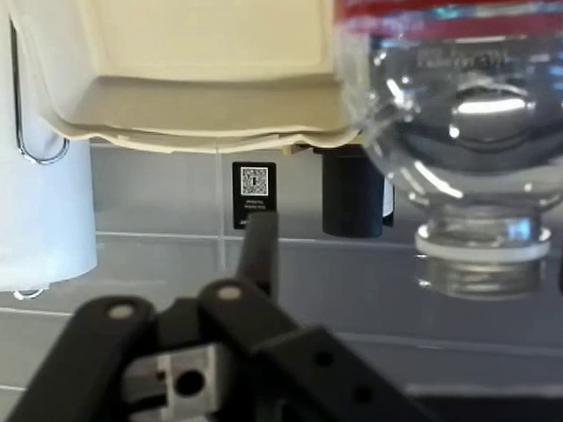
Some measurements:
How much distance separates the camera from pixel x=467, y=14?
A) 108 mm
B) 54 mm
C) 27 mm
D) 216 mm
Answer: A)
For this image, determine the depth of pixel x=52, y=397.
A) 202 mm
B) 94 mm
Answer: B)
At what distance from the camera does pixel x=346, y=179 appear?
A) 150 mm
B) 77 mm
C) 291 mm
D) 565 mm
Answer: D)
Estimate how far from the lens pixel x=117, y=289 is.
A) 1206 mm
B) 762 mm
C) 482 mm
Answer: B)
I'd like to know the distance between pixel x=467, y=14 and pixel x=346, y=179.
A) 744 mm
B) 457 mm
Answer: B)
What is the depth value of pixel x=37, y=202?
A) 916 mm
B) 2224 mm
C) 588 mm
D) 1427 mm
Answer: C)
